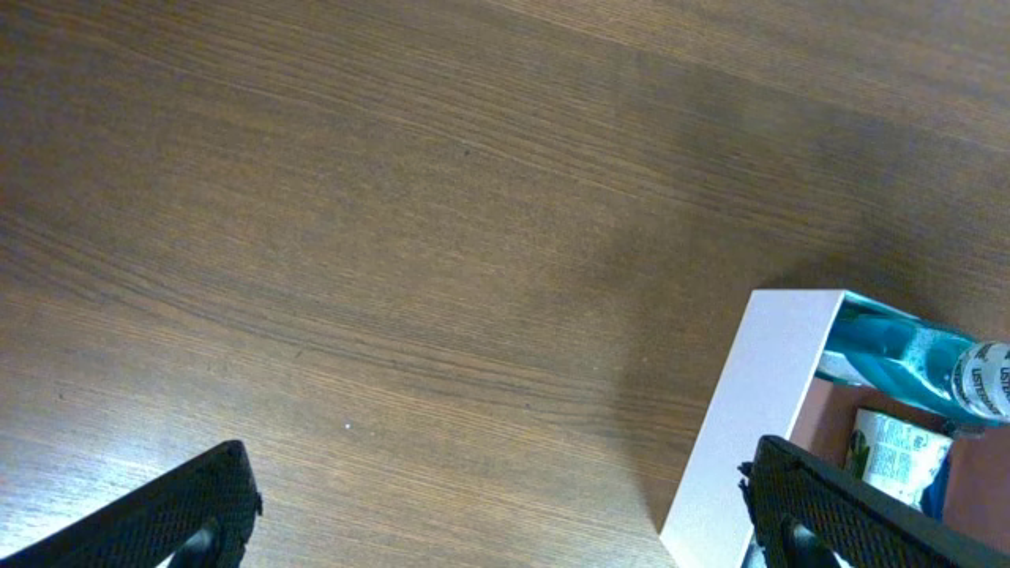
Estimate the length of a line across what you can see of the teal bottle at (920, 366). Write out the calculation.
Physical span ≈ 4.1 cm
Endpoints: (910, 404), (933, 323)
Span in pixels = sqrt((933 - 910)^2 + (404 - 323)^2) = 84 px
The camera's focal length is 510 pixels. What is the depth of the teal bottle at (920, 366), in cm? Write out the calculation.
Distance from the camera = focal length * physical span / span in pixels = 510 * 4.1 / 84 = 24.9 cm
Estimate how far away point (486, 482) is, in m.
0.356
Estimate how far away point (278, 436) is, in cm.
35.1
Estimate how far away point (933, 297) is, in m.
0.372
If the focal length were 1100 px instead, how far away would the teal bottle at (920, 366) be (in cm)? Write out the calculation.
Distance from the camera = focal length * physical span / span in pixels = 1100 * 4.1 / 84 = 53.7 cm
